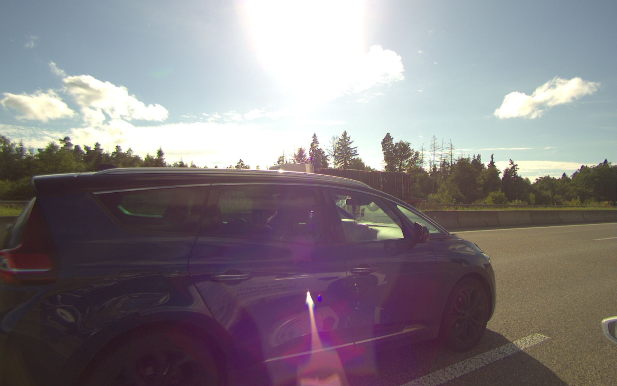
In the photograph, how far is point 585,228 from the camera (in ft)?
50.0

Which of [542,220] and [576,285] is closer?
[576,285]

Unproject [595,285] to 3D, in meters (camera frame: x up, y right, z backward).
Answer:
(-1.48, 4.89, -5.42)

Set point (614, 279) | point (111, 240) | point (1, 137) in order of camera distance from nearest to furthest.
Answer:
point (111, 240) → point (614, 279) → point (1, 137)

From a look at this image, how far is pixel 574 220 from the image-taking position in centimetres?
2071

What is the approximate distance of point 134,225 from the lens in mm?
2621

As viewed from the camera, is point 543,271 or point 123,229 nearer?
point 123,229

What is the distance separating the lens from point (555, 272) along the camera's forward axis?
631 centimetres

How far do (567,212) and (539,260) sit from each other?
19.3 meters

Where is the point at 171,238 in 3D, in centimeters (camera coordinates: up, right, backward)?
(-24, -80, -181)

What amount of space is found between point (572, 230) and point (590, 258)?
327 inches

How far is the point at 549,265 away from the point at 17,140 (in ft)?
253

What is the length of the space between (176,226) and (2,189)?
63.3 metres

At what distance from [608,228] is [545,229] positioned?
145 inches

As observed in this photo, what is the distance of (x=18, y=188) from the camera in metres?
48.5

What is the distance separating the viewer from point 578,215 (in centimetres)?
2278

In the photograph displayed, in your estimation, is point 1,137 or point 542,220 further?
point 1,137

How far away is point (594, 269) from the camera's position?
679 cm

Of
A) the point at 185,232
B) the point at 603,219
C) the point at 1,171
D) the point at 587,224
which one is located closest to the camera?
the point at 185,232

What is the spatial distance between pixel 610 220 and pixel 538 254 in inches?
782

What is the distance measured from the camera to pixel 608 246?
386 inches

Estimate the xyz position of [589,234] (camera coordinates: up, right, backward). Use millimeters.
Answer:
(-1540, 11545, -13117)

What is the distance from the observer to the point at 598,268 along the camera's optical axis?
6.85 m
